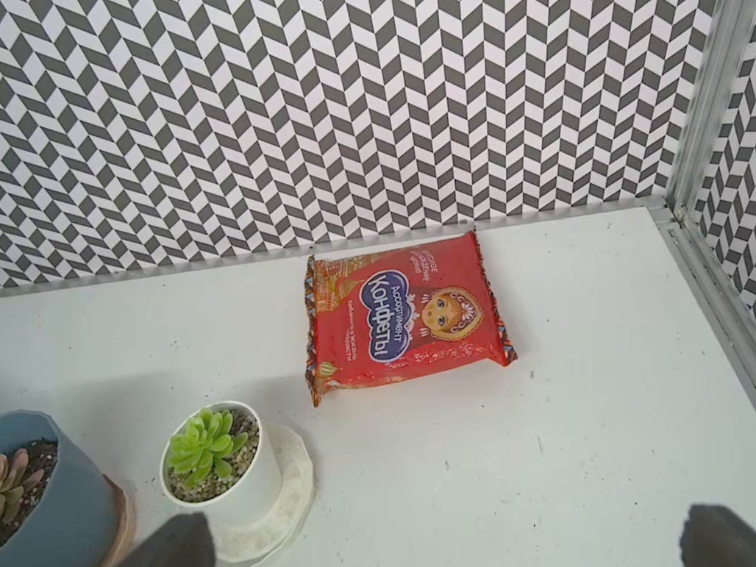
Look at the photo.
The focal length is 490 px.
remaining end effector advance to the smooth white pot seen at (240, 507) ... 229 mm
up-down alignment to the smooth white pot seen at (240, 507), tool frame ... down: 305 mm
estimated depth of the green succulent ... 444 mm
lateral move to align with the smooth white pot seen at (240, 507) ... left: 149 mm
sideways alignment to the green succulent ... left: 187 mm
